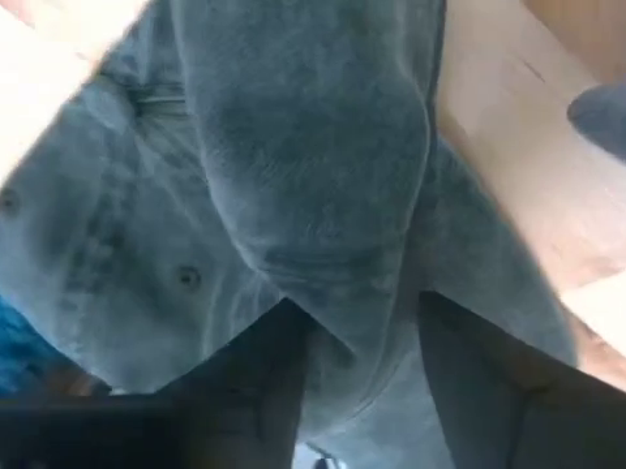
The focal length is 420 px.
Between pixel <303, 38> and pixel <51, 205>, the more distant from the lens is pixel <51, 205>.
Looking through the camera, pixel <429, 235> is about 113 millimetres away.
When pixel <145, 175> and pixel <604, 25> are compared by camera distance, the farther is pixel <145, 175>.
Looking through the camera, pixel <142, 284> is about 149 millimetres away.
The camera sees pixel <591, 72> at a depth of 86 millimetres.
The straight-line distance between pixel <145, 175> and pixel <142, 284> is 39 millimetres.
